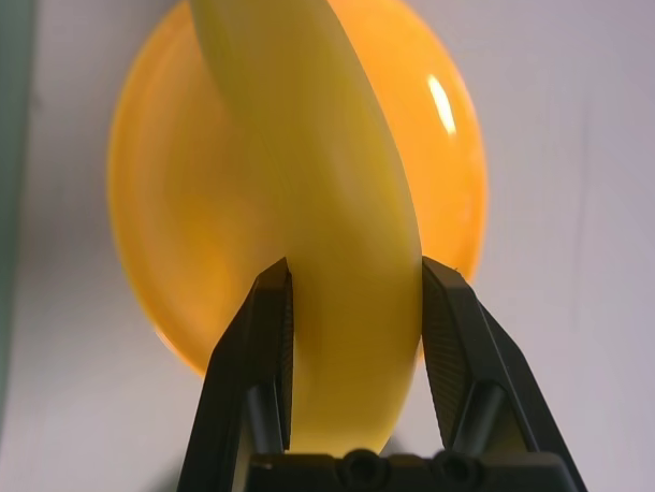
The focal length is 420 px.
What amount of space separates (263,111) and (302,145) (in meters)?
0.013

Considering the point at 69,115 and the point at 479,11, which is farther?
the point at 479,11

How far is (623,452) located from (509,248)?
215mm

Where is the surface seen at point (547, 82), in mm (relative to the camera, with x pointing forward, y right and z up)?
(269, 140, 105)

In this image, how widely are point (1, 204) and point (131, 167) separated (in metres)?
0.043

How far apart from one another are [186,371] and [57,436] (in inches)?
1.92

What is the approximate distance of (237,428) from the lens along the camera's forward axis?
2.75 inches

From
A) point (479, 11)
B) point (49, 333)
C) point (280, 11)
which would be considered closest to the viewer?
point (280, 11)

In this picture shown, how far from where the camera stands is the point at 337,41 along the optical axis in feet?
0.338

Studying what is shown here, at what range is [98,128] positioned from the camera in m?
0.152

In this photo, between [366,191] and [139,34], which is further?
[139,34]

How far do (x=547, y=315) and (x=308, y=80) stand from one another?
24.9cm

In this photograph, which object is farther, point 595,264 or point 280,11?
point 595,264

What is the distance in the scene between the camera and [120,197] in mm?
155

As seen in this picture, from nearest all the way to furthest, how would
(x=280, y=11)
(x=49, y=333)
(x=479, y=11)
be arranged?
(x=280, y=11)
(x=49, y=333)
(x=479, y=11)

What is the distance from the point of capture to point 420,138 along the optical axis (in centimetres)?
21.8

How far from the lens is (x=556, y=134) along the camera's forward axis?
0.276 metres

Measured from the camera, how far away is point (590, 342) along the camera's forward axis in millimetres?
305

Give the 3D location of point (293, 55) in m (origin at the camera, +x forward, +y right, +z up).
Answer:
(0.100, -0.008, 0.045)

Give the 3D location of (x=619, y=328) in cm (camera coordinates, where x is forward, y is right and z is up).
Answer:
(32.2, 22.2, -6.3)

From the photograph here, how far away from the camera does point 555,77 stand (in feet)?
0.896

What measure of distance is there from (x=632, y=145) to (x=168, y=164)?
336mm

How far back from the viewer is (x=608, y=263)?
12.24 inches
